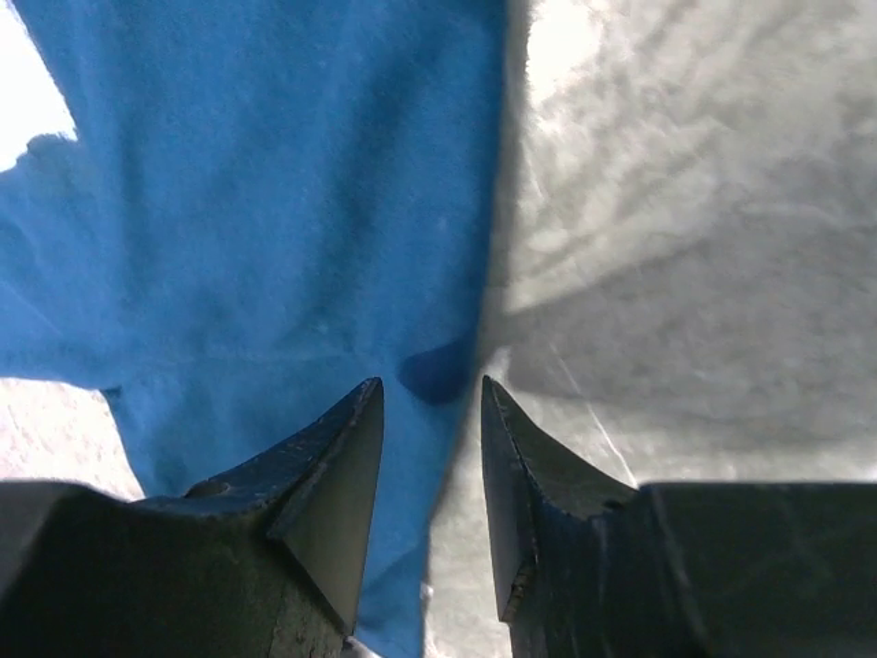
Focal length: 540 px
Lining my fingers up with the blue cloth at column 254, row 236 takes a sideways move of 2.3 in to the left.
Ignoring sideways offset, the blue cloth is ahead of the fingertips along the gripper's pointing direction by 2.0 in.
